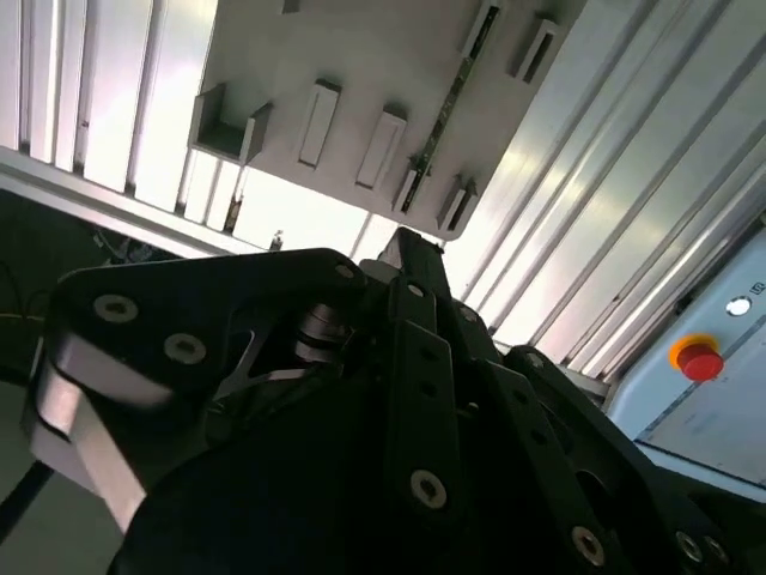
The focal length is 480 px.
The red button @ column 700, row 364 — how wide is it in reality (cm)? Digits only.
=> 3.0
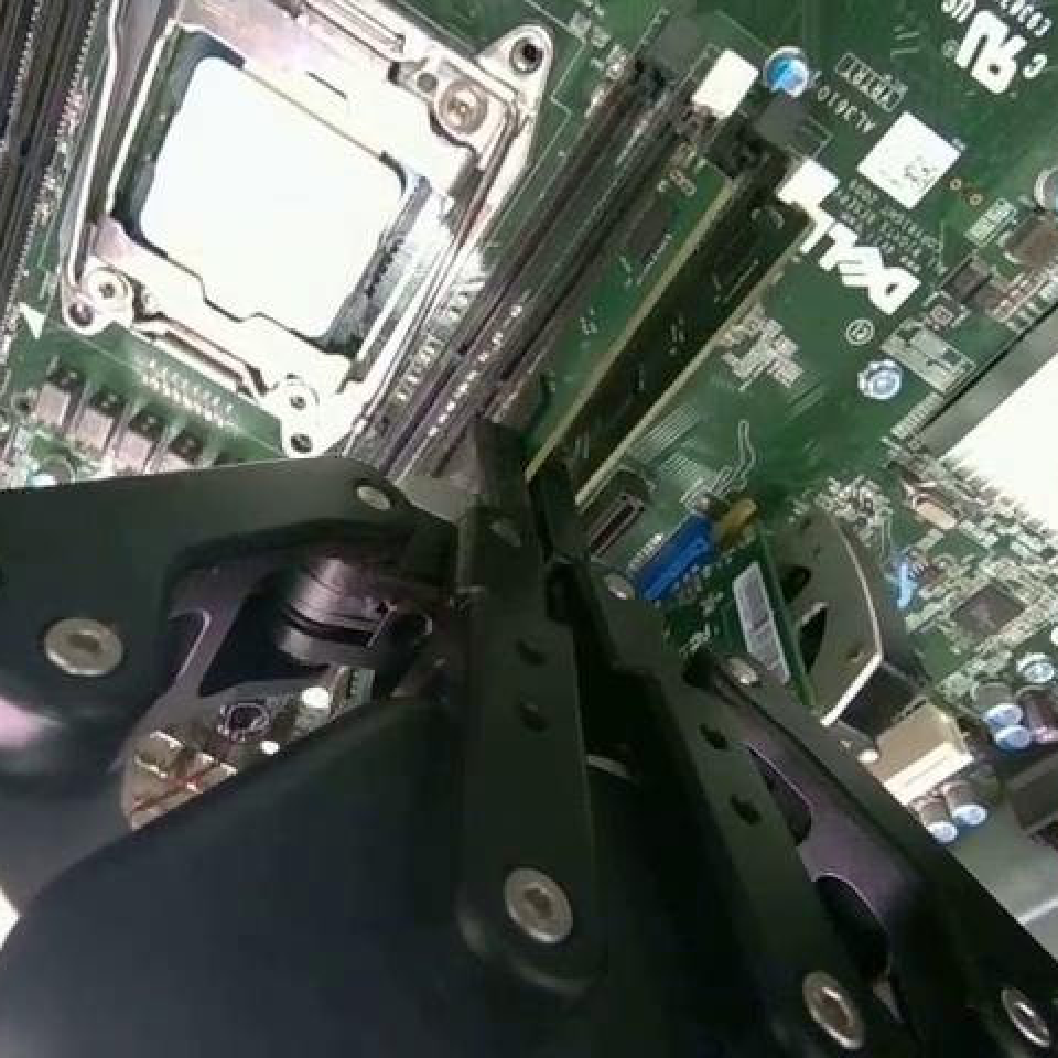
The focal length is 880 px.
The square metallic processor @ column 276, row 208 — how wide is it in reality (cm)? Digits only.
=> 4.3
